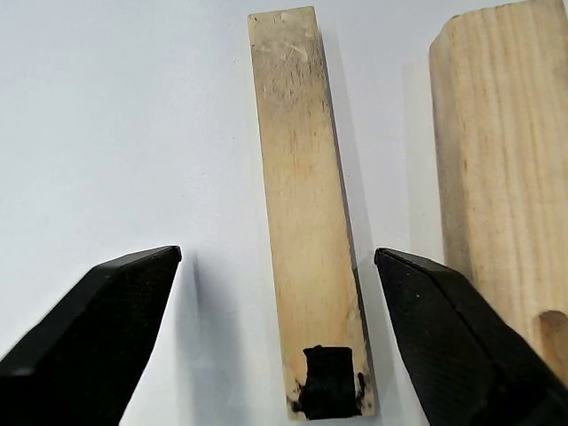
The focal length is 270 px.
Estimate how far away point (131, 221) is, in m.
0.119
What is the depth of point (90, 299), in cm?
5.9
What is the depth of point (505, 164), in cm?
8.8
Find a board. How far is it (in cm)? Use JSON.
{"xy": [328, 381], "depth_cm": 8.5}
